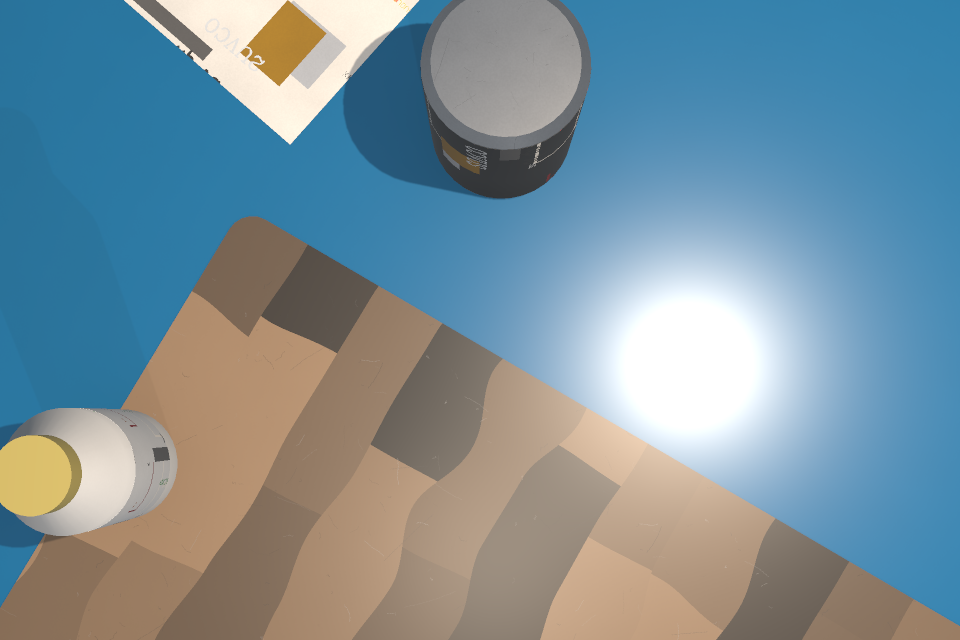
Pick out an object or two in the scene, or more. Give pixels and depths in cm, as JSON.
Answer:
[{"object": "bottle", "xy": [86, 469], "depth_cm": 51.2}]

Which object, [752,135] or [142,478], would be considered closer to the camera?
[142,478]

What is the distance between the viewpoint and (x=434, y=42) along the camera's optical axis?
51.0 cm

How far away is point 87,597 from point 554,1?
0.34 m

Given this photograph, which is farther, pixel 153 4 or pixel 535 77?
pixel 153 4

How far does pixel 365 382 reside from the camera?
62.2cm

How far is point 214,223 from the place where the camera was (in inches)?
24.74

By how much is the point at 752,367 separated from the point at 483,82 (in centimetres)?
20.4

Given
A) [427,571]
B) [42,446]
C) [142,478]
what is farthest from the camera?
[427,571]

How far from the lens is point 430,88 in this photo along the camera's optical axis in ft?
1.68

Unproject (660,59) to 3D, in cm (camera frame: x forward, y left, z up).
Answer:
(63.4, -8.6, 12.4)

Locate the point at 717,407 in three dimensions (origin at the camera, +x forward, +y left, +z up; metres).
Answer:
(0.621, -0.111, -0.041)

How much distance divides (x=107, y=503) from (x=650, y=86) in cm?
31.2

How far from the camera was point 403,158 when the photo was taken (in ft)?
2.07

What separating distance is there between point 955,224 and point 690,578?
0.683 ft

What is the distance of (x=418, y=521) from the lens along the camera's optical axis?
2.024ft

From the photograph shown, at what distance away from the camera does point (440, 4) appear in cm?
63.6

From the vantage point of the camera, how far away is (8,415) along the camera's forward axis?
622 millimetres
